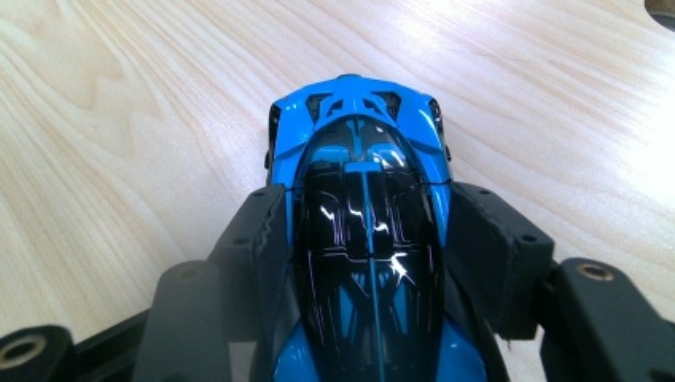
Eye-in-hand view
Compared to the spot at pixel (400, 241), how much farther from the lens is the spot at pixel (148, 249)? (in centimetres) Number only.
4.9
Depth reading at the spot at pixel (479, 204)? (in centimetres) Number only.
8.0
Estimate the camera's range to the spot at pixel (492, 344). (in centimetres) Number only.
7.6
